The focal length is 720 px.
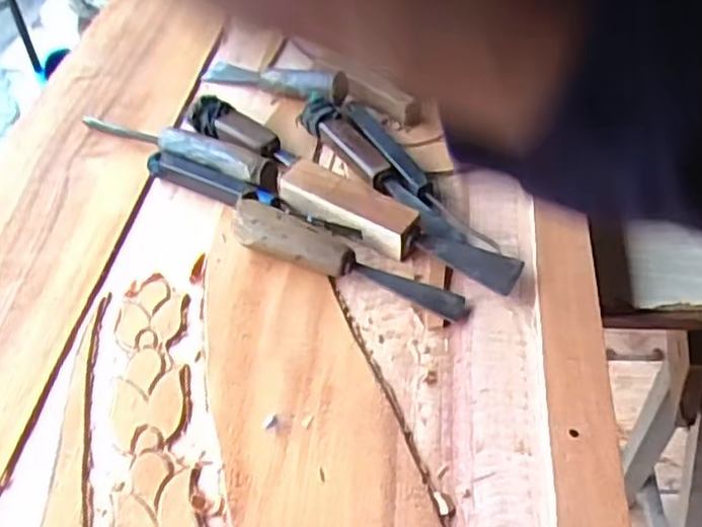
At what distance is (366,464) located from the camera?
468 mm

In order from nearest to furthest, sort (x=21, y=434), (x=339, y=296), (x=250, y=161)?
(x=21, y=434) < (x=339, y=296) < (x=250, y=161)

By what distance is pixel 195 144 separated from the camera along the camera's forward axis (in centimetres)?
66.8

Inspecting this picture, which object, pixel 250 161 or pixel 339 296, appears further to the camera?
pixel 250 161

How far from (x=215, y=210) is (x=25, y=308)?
17.7cm

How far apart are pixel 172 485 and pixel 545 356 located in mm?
272

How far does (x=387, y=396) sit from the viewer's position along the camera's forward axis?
50.2cm

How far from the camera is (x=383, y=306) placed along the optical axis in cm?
56.2

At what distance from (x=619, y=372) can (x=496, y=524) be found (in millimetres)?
1215

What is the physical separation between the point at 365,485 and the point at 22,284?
34.2 centimetres

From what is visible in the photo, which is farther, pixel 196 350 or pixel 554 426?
pixel 196 350

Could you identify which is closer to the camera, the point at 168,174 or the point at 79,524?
the point at 79,524

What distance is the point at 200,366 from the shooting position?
53.6cm

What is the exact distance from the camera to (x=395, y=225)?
57.5 centimetres

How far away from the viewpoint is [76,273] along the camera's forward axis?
60.2cm

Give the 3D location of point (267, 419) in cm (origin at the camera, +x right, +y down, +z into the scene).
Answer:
(-5.7, 10.7, 49.5)

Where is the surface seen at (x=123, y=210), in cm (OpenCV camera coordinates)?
(-20.8, -4.8, 65.5)

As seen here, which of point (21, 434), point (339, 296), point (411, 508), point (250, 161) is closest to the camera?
point (411, 508)

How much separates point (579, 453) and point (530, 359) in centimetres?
8.0

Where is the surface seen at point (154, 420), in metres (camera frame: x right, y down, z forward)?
(-0.138, 0.110, 0.505)

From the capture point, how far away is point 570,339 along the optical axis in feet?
1.675

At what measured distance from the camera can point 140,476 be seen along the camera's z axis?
0.477m
